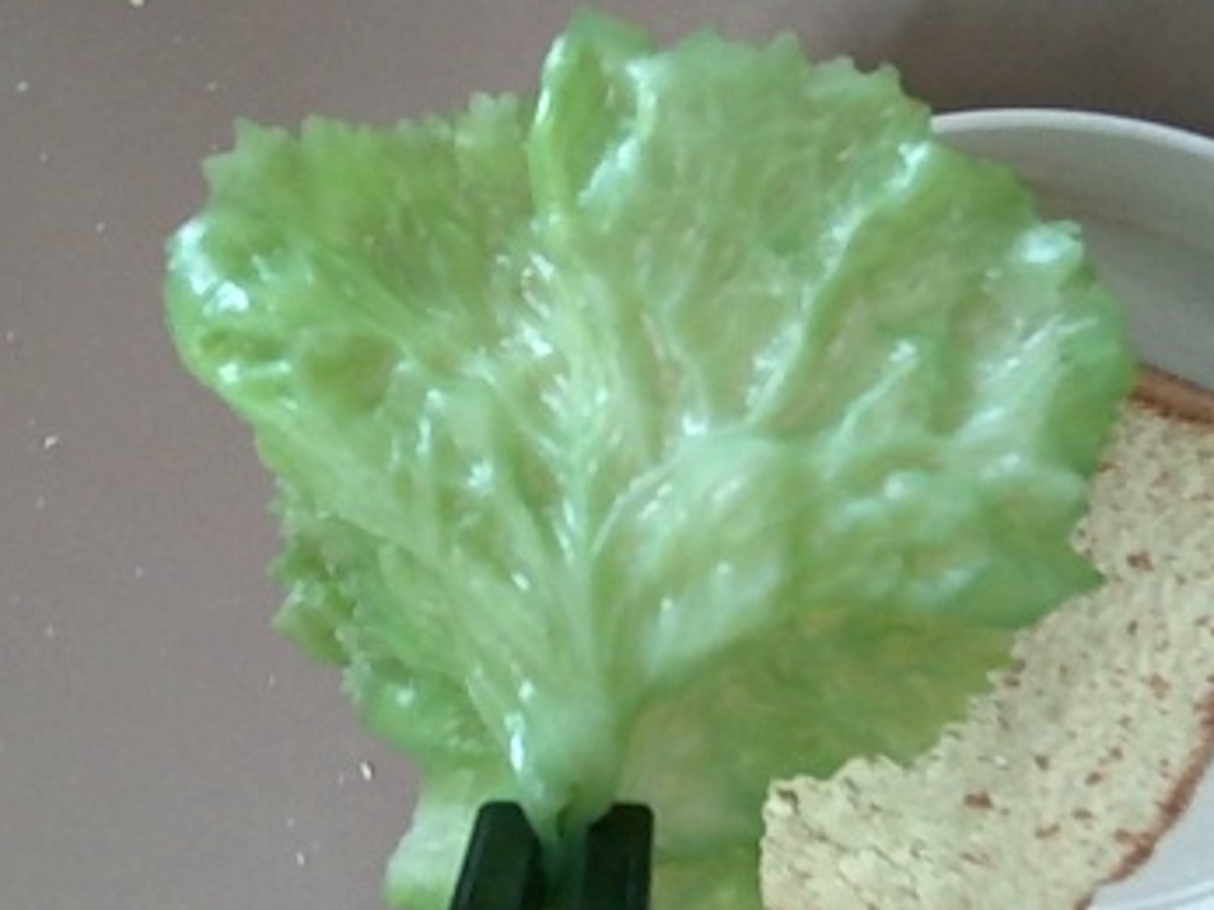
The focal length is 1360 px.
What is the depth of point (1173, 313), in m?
0.247
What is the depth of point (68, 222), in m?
0.341
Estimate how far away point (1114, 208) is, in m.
0.243
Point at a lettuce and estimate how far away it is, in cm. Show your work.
Position in the image: (676, 397)
Endpoints: (282, 618), (1115, 306)
Size in pixels = √((1115 - 282)² + (618 - 306)²) = 890 px
Real size ≈ 10.4 cm
Depth = focal length × real size / size in pixels = 1360 × 10.4 / 890 = 15.9 cm
